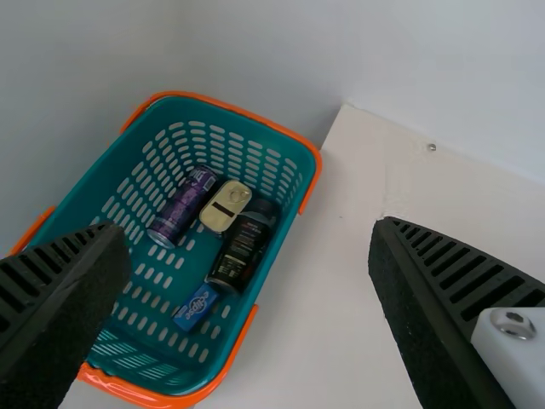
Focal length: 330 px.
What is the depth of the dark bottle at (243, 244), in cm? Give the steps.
Physical size ≈ 16.8 cm
Edge pixels: (223, 288), (265, 200)
Size in pixels = sqrt((265 - 223)^2 + (288 - 200)^2) = 98 px
Depth = focal length * physical size / size in pixels = 330 * 16.8 / 98 = 56.6 cm
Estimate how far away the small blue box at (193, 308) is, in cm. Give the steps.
Physical size ≈ 7.3 cm
Edge pixels: (178, 325), (212, 289)
Size in pixels = sqrt((212 - 178)^2 + (325 - 289)^2) = 50 px
Depth = focal length * physical size / size in pixels = 330 * 7.3 / 50 = 48.2 cm
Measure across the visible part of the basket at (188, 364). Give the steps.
Physical size ≈ 38.9 cm
Edge pixels: (94, 383), (223, 104)
Size in pixels = sqrt((223 - 94)^2 + (383 - 104)^2) = 307 px
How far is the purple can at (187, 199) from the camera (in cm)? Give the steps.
Physical size ≈ 15.8 cm
Edge pixels: (157, 243), (209, 169)
Size in pixels = sqrt((209 - 157)^2 + (243 - 169)^2) = 90 px
Depth = focal length * physical size / size in pixels = 330 * 15.8 / 90 = 57.9 cm
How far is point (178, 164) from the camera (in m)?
0.594
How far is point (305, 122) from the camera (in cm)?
68.1
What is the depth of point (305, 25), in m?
0.512
